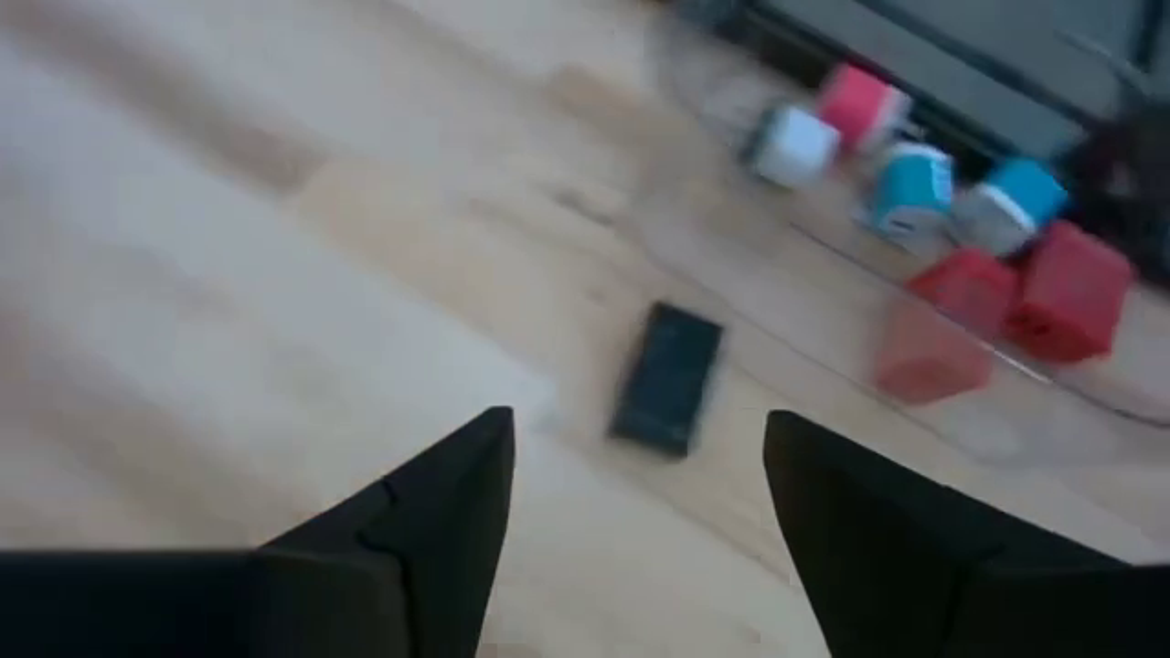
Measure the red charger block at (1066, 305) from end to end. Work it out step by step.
Actual size ≈ 6.3 cm
Edges: (1049, 360), (1089, 236)
Size in pixels = √((1089 - 1049)² + (360 - 236)²) = 130 px
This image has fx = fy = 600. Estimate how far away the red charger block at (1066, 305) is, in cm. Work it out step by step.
Distance = focal length · actual size / size in pixels = 600 · 6.3 / 130 = 29.1 cm
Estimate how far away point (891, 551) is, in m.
0.069
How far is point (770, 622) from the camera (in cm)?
24.2
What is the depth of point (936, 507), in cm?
6.8
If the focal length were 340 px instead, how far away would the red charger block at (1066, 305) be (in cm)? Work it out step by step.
Distance = focal length · actual size / size in pixels = 340 · 6.3 / 130 = 16.5 cm
